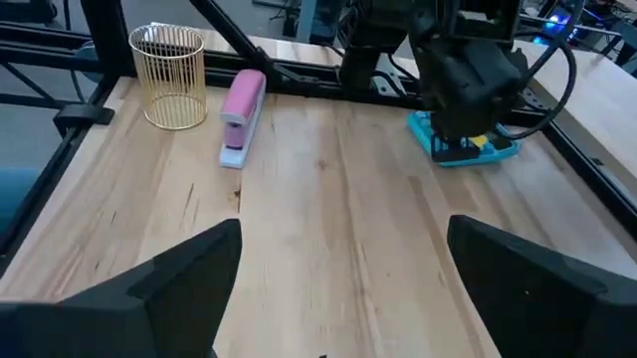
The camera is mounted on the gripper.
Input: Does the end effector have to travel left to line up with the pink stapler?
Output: Yes
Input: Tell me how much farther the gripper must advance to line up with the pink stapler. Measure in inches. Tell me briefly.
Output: Roughly 9.9 inches ahead of the tips.
